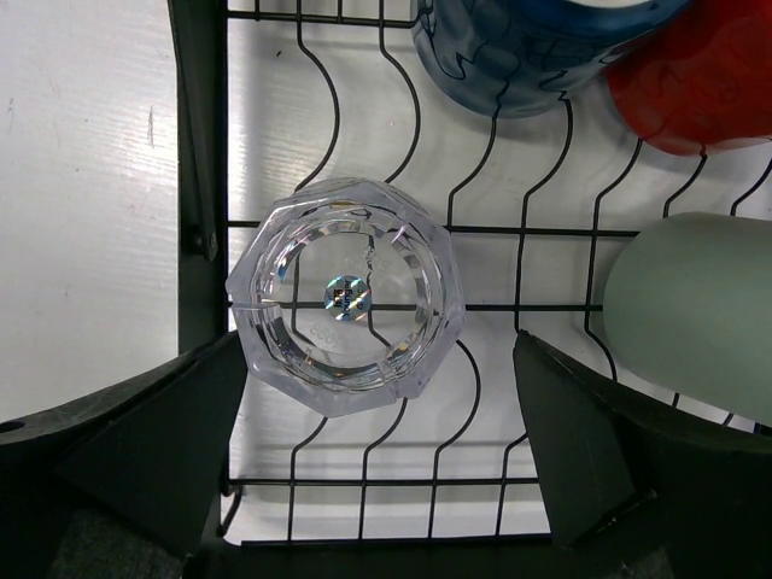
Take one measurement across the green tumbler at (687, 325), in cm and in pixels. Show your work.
Real size ≈ 8.2 cm
Opposite edges: (687, 214), (687, 395)
Size in the image = 395 − 214 = 181 px
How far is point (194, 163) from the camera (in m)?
0.164
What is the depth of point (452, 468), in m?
0.257
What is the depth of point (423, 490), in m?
0.259
